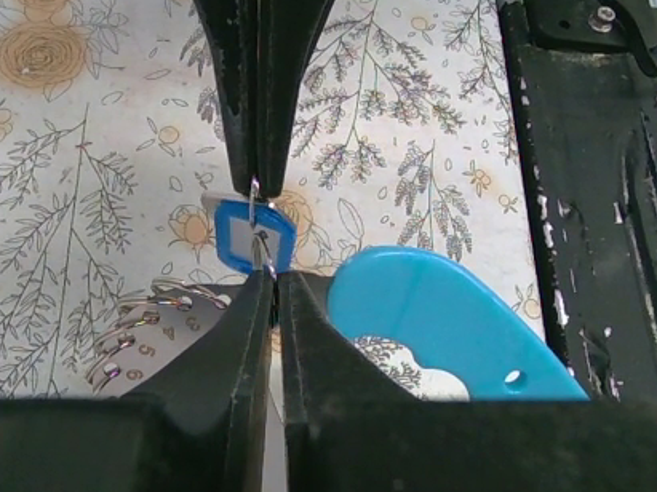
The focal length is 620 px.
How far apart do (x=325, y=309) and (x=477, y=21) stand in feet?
0.78

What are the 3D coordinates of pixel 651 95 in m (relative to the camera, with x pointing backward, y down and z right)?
(-0.327, -0.079, 0.168)

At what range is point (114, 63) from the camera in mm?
287

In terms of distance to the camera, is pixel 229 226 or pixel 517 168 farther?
pixel 517 168

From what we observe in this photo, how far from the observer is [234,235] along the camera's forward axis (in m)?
0.16

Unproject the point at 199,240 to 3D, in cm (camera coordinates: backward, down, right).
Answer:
(-26.1, -0.3, -5.5)

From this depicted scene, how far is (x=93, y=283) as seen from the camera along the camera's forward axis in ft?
0.81

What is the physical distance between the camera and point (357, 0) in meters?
0.33

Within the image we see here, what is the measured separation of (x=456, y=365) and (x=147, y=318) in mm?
81

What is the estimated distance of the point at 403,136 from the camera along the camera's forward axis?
0.30m

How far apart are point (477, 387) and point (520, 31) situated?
0.23 metres

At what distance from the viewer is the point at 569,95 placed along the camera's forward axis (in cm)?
32.1

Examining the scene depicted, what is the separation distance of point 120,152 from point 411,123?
0.451 ft

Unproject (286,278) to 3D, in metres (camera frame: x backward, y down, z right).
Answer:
(-0.139, 0.007, -0.009)

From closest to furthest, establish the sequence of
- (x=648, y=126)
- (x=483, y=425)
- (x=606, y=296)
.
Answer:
(x=483, y=425), (x=606, y=296), (x=648, y=126)

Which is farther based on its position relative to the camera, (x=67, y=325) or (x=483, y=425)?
(x=67, y=325)

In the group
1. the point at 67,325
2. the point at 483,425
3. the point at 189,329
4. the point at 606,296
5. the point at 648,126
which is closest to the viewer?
the point at 483,425

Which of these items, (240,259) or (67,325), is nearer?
(240,259)

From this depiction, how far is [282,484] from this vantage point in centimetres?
23.0

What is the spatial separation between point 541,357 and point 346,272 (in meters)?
0.06

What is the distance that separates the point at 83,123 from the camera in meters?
0.27

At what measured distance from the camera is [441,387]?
25.4cm

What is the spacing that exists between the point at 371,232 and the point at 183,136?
0.314 feet
